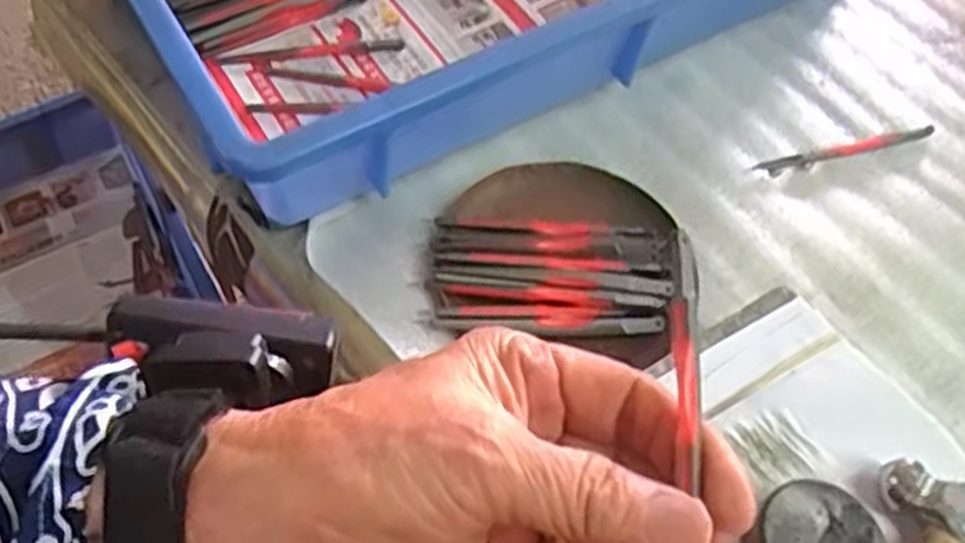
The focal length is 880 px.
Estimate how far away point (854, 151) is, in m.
0.453
